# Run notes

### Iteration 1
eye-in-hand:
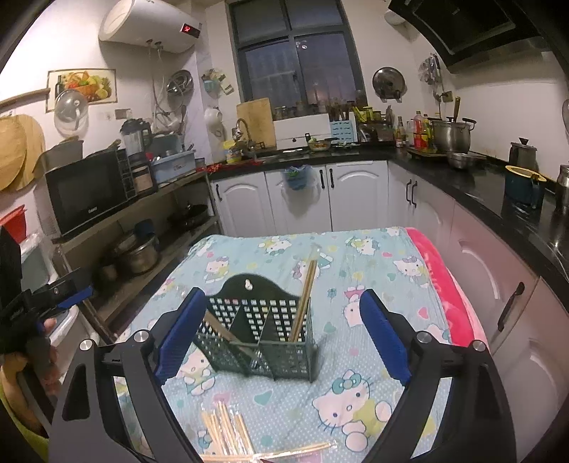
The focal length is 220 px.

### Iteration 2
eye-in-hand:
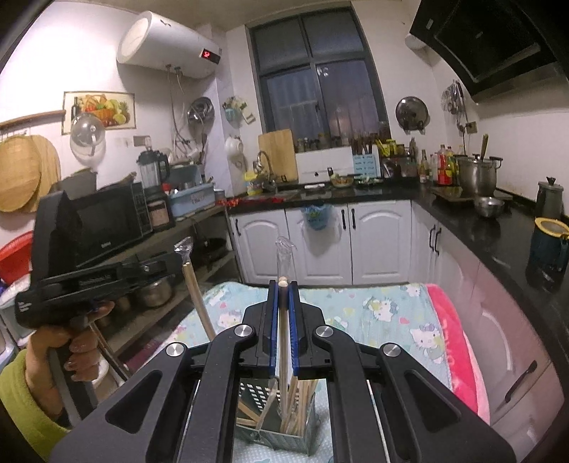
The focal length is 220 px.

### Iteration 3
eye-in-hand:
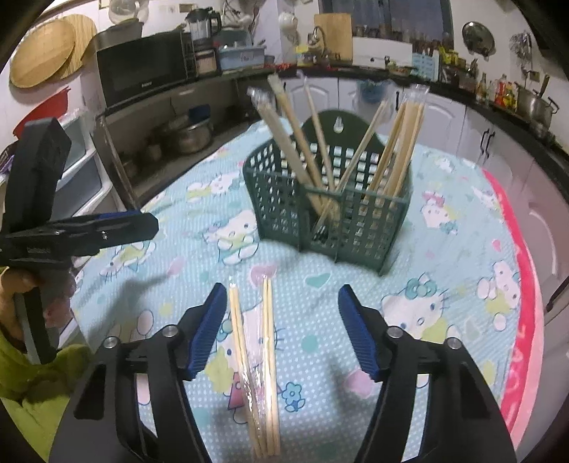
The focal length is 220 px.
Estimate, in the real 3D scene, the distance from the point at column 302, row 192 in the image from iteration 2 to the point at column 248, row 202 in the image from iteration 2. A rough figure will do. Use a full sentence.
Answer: Going straight from the point at column 302, row 192 in the image from iteration 2 to the point at column 248, row 202 in the image from iteration 2 covers 40 cm.
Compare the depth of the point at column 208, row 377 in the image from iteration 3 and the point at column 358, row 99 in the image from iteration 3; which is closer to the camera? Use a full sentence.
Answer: Checking the point at column 208, row 377 in the image from iteration 3 against the point at column 358, row 99 in the image from iteration 3, the one with less depth is the point at column 208, row 377 in the image from iteration 3.
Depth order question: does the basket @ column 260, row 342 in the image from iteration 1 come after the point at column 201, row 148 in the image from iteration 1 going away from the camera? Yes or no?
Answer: No.
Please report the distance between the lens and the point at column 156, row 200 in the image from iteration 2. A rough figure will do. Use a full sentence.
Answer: Judging by eye, the point at column 156, row 200 in the image from iteration 2 is 98 cm from the camera.
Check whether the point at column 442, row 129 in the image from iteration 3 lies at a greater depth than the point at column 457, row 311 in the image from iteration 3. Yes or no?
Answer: Yes.
